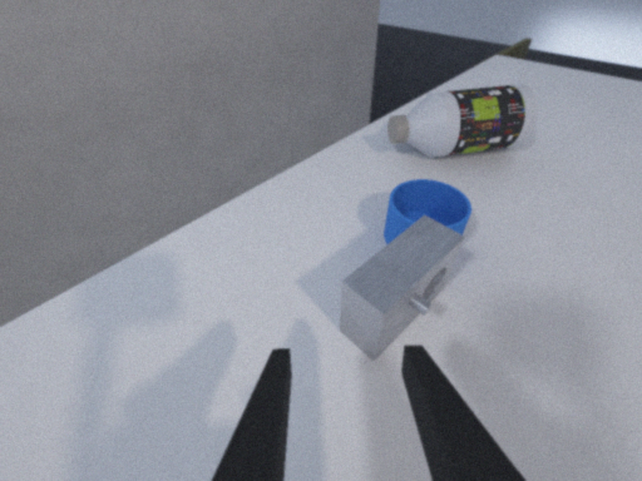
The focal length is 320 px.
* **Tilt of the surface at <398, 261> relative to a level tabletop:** 0°
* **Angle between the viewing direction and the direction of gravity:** 45°
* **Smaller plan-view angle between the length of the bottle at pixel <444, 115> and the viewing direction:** 80°
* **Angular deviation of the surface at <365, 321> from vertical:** 0°
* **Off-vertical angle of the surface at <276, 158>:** 0°
